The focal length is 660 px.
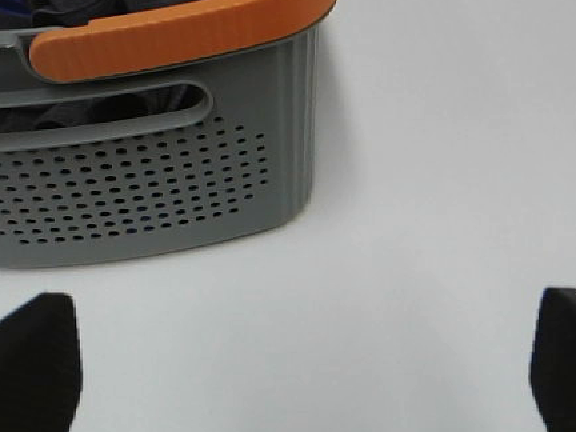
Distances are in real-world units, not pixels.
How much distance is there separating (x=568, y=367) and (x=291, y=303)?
0.308 metres

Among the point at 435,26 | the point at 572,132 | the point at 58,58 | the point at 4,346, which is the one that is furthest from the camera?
the point at 435,26

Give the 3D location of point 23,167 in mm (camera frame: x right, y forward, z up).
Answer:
(-135, 341, 25)

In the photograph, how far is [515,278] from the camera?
41.6cm

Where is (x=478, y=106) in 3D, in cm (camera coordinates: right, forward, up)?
(14.9, 50.7, 8.6)

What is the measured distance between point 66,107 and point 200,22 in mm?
101

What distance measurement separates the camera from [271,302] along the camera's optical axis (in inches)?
16.27

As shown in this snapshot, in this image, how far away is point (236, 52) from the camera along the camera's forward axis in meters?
0.295

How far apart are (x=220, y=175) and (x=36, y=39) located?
13.4 centimetres

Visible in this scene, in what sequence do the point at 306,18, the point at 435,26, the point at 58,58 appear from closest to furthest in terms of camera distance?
the point at 58,58 → the point at 306,18 → the point at 435,26

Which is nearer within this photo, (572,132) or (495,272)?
(495,272)

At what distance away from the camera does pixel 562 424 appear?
113 millimetres

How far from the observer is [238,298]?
416 millimetres

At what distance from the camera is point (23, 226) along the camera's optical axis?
1.264 ft

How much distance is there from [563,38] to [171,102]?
37.4 cm

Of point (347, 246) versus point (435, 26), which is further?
point (435, 26)

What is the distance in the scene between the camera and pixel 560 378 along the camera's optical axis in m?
0.112

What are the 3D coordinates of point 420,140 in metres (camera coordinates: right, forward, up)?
(0.099, 0.488, 0.056)

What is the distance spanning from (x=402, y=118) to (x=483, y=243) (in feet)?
0.407

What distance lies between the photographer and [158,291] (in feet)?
1.382

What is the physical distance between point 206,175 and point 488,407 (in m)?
0.202

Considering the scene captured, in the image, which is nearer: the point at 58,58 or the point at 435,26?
the point at 58,58

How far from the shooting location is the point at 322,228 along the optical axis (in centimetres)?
44.5
